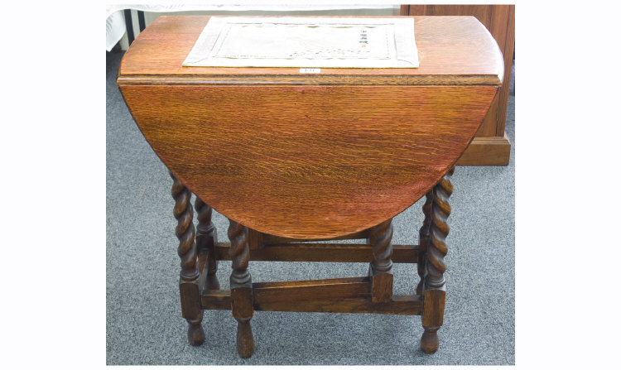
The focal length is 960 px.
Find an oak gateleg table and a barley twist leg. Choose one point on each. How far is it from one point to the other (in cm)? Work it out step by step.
Oak gateleg table: at (312, 168), depth ≈ 202.4 cm
Barley twist leg: at (435, 265), depth ≈ 220.0 cm
Difference across the image ≈ 35.8 cm
Depth difference = 220.0 − 202.4 = 17.6 cm
Total distance = √(difference across the image² + depth difference²) = √(35.8² + 17.6²) = 39.9 cm
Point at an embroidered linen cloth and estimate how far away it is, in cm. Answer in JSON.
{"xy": [305, 43], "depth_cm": 211.8}
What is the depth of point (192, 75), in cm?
196.1
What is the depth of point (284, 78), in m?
1.950
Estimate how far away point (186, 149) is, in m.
2.014
